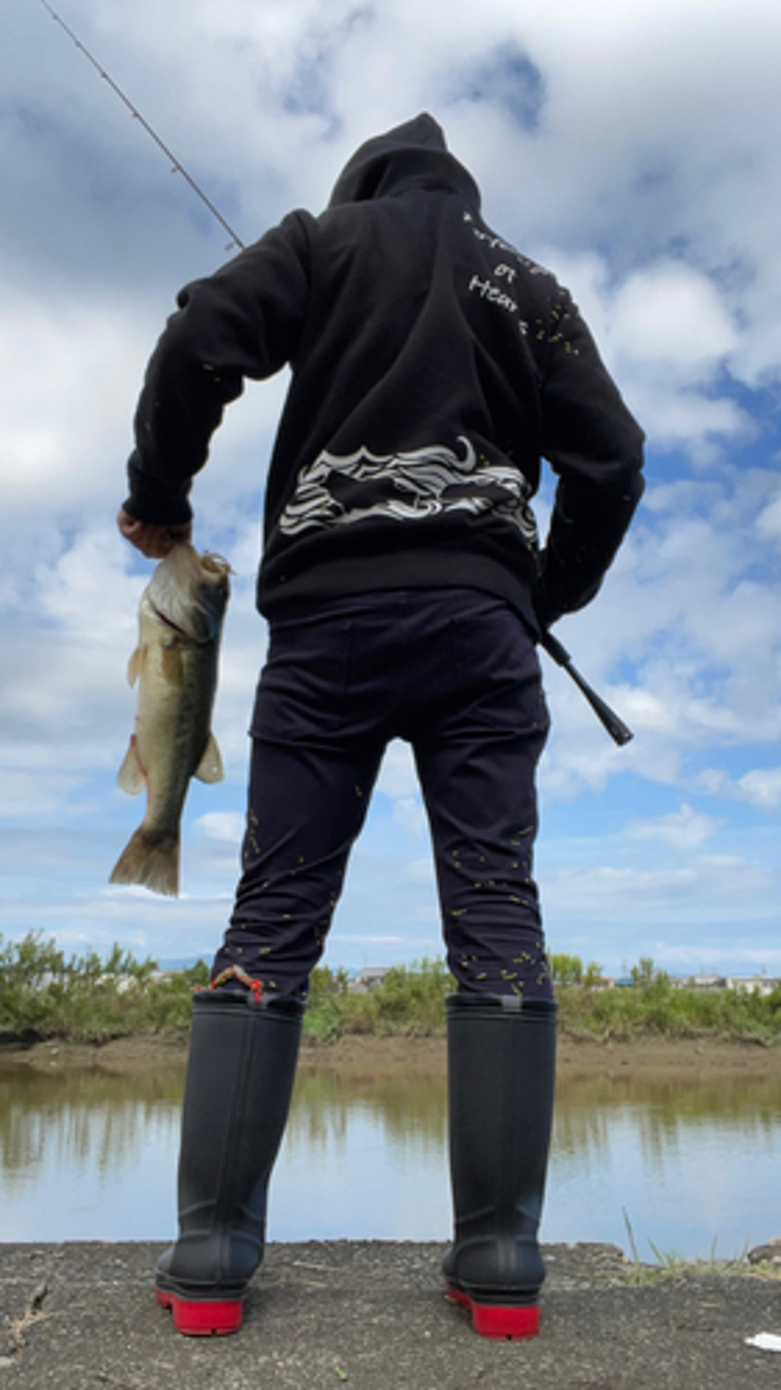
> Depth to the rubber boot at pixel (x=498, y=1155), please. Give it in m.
~1.67 meters.
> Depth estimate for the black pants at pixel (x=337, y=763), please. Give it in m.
~1.80 meters.
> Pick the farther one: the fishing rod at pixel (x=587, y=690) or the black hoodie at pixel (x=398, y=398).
The fishing rod.
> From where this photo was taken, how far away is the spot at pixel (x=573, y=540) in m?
~2.09 meters.
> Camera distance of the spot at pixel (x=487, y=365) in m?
~1.93 meters.
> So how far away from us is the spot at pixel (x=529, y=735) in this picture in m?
~1.83 meters.
